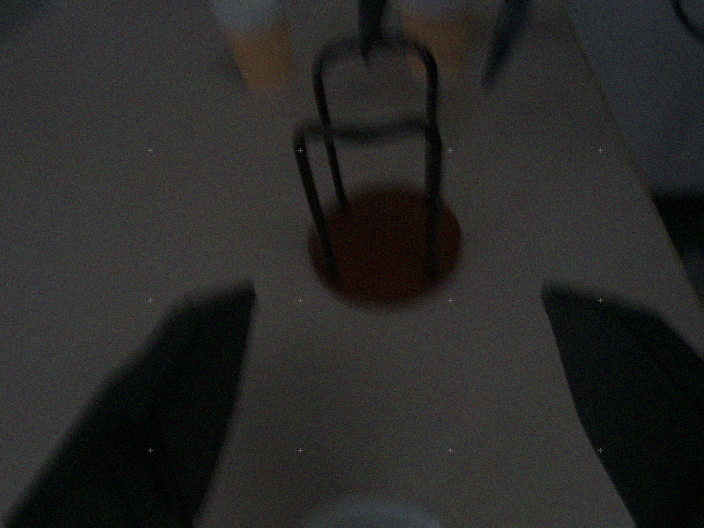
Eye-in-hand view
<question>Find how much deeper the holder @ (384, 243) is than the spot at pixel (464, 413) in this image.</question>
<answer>0.054 m</answer>
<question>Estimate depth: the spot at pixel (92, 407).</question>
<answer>0.060 m</answer>
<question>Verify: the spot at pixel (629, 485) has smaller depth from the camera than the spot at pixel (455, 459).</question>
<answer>Yes</answer>
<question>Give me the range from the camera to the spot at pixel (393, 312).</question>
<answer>0.264 m</answer>
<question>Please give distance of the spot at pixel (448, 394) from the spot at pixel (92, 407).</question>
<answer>0.200 m</answer>
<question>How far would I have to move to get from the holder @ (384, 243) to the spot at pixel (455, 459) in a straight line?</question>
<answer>0.133 m</answer>
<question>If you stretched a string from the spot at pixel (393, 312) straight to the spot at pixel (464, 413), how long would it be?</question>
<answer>0.072 m</answer>
